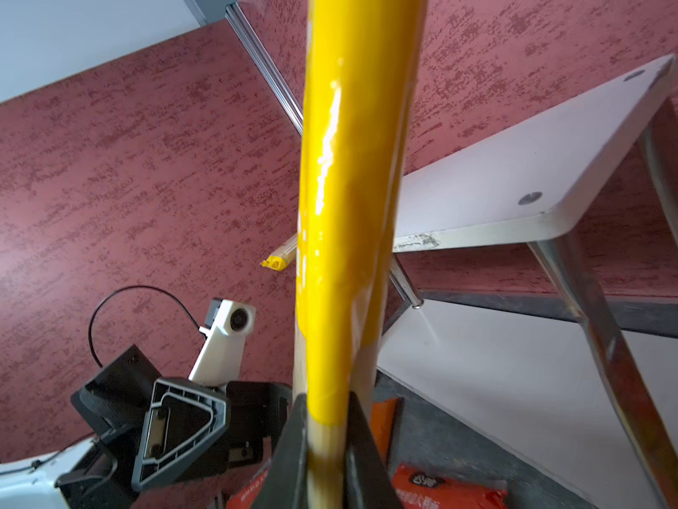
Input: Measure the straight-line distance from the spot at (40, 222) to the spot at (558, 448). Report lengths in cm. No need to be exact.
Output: 93 centimetres
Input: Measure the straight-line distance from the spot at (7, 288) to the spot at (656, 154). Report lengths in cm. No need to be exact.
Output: 97 centimetres
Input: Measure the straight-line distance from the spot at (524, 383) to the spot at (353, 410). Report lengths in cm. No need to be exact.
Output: 42 centimetres
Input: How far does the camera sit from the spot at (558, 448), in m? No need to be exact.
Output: 0.33 metres
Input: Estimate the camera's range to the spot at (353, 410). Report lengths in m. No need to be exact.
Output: 0.08 metres
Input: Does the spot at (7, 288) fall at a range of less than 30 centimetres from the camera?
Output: no
